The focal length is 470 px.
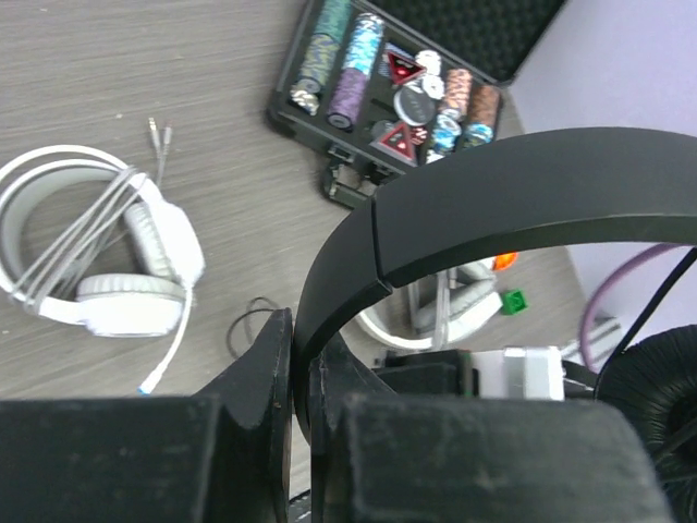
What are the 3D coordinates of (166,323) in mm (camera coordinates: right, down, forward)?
(-177, 59, 441)

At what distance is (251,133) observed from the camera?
603 mm

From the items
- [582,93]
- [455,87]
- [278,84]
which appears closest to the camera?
[278,84]

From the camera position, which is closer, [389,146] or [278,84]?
[278,84]

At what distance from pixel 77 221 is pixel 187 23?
1.029ft

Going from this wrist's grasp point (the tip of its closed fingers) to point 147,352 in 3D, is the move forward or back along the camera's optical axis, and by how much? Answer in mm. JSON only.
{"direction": "forward", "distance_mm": 353}

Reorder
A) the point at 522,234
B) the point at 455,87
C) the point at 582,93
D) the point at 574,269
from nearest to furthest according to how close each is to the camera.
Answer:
the point at 522,234, the point at 455,87, the point at 582,93, the point at 574,269

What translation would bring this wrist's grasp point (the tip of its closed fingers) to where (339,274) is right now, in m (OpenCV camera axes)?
(0.014, -0.016, -0.052)

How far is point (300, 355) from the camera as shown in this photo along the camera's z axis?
0.340 ft

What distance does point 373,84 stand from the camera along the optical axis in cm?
63.7

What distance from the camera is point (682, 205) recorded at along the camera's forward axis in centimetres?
7.4

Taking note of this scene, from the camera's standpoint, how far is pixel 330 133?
59.6cm

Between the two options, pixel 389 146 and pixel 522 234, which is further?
pixel 389 146

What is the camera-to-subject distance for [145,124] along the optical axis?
54.2cm

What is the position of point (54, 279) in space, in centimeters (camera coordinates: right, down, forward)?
(-27.3, 1.7, 41.4)

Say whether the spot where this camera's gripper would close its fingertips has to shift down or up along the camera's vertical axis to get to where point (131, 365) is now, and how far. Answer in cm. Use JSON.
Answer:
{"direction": "down", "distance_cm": 9.5}

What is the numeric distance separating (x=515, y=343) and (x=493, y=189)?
71.7 cm

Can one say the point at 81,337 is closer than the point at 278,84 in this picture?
Yes

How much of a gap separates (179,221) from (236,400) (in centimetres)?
40.7

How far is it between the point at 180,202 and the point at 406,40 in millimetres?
396

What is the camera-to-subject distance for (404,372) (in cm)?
30.0

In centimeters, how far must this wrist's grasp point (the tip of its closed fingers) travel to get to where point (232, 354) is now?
42.4

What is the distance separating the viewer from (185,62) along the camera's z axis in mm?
578

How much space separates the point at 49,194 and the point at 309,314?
1.603ft

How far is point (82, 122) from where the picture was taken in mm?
509

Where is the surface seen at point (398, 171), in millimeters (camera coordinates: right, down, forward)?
(64, -119, 633)

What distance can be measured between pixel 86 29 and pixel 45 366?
1.277ft
